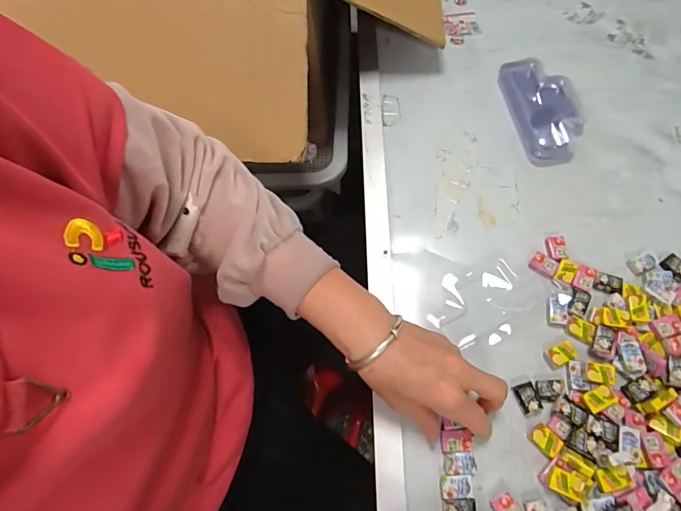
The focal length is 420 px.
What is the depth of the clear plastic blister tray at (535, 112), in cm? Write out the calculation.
Edges: (525, 59), (566, 162)
Physical size ≈ 13.1 cm
Apparent size = √((566 − 525)² + (162 − 59)²) = 111 px
Depth = focal length × physical size / apparent size = 420 × 13.1 / 111 = 49.6 cm
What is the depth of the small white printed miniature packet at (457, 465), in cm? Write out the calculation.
Edges: (442, 464), (476, 464)
Physical size ≈ 2.8 cm
Apparent size = 476 − 442 = 34 px
Depth = focal length × physical size / apparent size = 420 × 2.8 / 34 = 34.6 cm
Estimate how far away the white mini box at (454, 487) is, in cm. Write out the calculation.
Edges: (440, 487), (473, 488)
Physical size ≈ 2.7 cm
Apparent size = √((473 − 440)² + (488 − 487)²) = 33 px
Depth = focal length × physical size / apparent size = 420 × 2.7 / 33 = 34.4 cm
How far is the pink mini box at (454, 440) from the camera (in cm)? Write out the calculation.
Edges: (440, 441), (472, 441)
Physical size ≈ 2.7 cm
Apparent size = 472 − 440 = 32 px
Depth = focal length × physical size / apparent size = 420 × 2.7 / 32 = 35.4 cm
